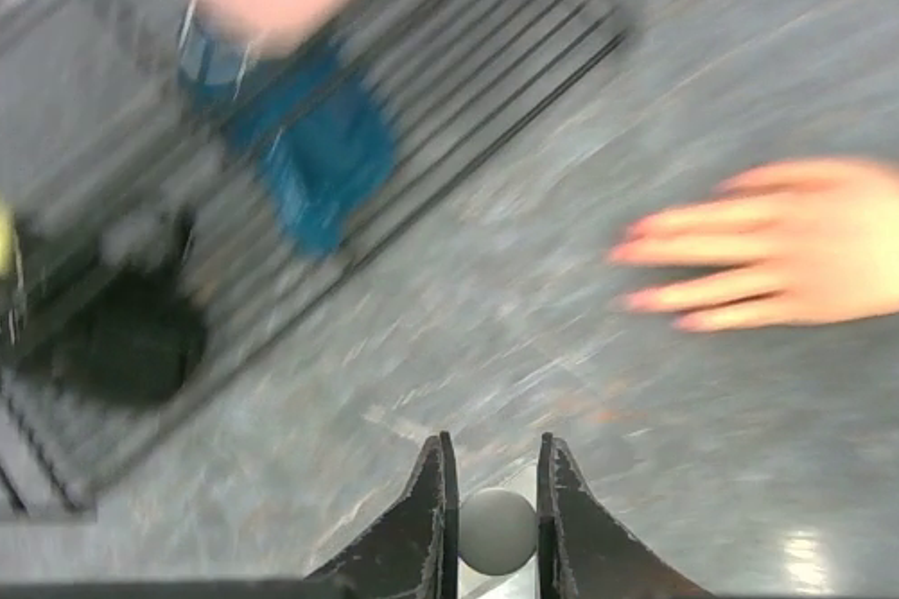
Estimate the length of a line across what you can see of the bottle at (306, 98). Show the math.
Actual size ≈ 6.6 cm
Endpoints: (235, 148), (349, 69)
Apparent size = √((349 - 235)² + (148 - 69)²) = 139 px
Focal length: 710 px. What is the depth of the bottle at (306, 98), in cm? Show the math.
Depth = focal length × actual size / apparent size = 710 × 6.6 / 139 = 33.7 cm
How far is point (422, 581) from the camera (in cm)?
8.0
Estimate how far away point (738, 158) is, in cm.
39.7
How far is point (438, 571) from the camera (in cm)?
8.3
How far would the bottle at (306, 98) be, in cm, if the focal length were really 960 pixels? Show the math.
Depth = focal length × actual size / apparent size = 960 × 6.6 / 139 = 45.6 cm
